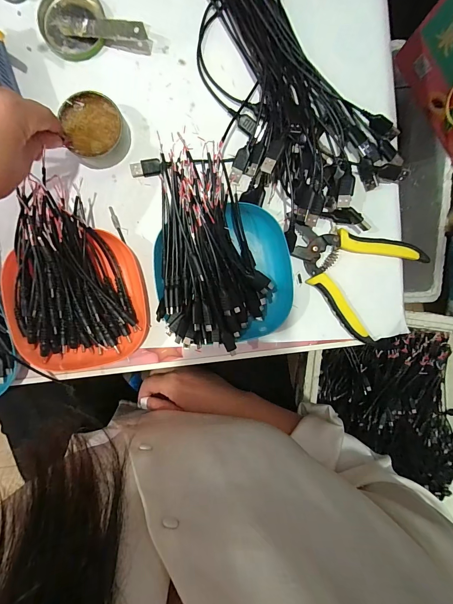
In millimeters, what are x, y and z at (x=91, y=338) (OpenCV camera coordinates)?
(-144, 39, 334)

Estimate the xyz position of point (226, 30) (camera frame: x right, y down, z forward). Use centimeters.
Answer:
(0.0, -28.6, 32.1)

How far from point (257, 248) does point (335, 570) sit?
0.889 ft

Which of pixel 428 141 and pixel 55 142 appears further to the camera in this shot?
pixel 428 141

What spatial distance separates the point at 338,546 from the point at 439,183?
690 mm

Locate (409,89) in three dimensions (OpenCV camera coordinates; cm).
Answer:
(35.9, -41.7, 59.0)

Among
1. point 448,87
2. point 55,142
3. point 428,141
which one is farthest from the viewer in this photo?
point 428,141

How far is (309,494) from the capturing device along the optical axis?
23.6 centimetres

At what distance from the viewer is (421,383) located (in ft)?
1.83

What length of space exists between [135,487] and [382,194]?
368 mm

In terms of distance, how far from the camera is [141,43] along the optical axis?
0.32m

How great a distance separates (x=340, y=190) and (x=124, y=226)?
23.4 centimetres

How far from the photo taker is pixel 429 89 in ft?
1.82

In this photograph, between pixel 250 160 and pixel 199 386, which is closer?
pixel 250 160

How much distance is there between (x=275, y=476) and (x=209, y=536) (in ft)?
0.23

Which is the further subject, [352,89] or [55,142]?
[352,89]

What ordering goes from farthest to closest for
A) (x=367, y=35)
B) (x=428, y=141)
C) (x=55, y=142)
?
(x=428, y=141)
(x=367, y=35)
(x=55, y=142)

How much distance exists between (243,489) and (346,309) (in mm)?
209

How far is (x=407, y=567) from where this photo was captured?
0.645ft

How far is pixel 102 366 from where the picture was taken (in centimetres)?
34.9

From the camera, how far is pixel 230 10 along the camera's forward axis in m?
0.32

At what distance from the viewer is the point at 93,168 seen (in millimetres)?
335

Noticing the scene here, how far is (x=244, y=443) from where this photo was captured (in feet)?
0.92
